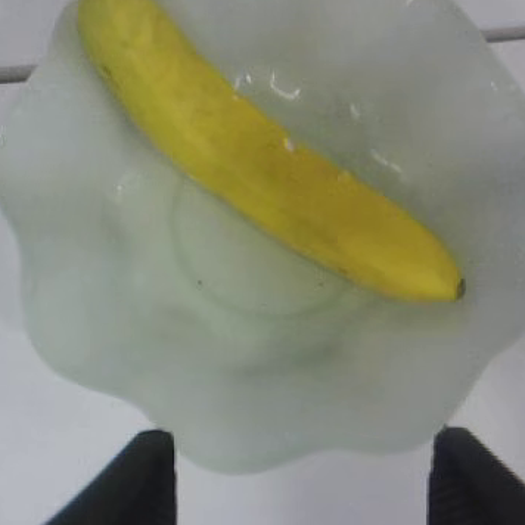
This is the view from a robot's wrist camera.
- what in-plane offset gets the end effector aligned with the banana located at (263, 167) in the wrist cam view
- Left: 1.5 centimeters, up: 1.3 centimeters
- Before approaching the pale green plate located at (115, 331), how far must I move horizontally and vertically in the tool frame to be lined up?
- Left: 7.7 centimeters, down: 5.2 centimeters
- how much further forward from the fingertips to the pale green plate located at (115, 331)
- 17.6 centimeters
